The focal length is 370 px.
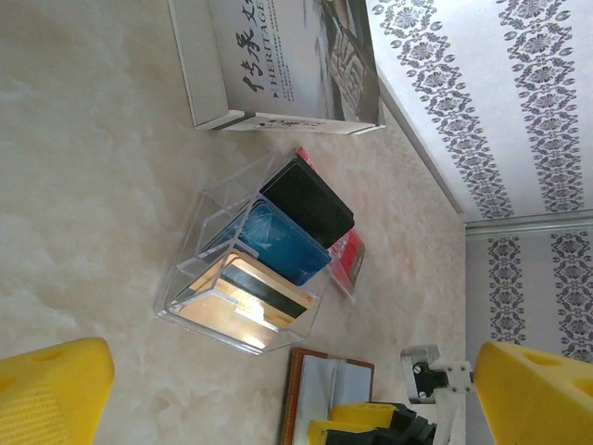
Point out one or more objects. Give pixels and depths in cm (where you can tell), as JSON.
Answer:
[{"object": "booklet", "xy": [317, 391], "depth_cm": 33.8}, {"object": "cards", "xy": [278, 246], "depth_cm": 25.5}, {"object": "clear rack", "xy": [190, 278]}]

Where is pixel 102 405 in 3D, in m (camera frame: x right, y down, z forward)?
(-0.047, 0.045, 0.090)

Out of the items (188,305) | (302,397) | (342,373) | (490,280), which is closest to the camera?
(188,305)

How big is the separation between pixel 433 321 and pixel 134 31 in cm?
61.3

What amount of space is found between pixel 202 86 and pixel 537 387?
0.25 meters

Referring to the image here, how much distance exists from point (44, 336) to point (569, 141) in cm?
78.6

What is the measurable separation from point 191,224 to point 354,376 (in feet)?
0.84

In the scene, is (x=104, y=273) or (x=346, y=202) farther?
(x=346, y=202)

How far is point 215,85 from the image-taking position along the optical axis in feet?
0.81

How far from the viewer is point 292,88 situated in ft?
1.00

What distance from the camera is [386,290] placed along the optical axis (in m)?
0.50

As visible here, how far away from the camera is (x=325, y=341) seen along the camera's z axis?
1.227 ft

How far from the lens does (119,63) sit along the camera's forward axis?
8.95 inches

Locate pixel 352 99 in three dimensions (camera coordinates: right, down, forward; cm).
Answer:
(6.7, -13.5, 39.1)

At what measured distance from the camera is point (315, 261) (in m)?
0.28

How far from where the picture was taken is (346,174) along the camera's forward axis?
1.461 feet

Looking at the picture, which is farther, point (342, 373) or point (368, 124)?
point (368, 124)

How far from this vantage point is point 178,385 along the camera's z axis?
236 mm
